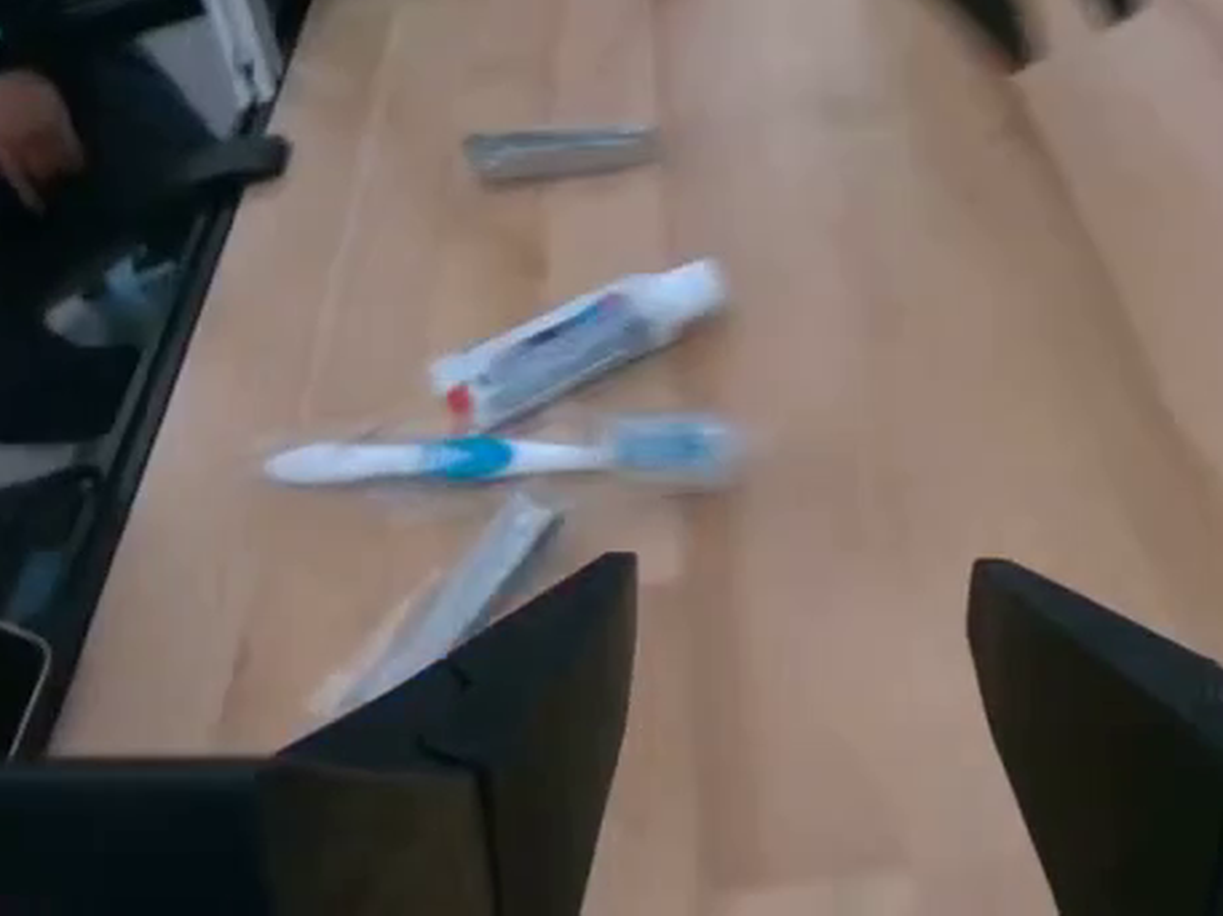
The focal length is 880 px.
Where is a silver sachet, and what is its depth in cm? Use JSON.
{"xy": [560, 148], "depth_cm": 34.4}
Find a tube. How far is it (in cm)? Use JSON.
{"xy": [582, 336], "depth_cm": 27.7}
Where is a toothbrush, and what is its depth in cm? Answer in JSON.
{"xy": [491, 456], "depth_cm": 26.4}
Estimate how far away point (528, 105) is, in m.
0.382
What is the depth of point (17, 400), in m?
0.342
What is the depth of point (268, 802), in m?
0.036
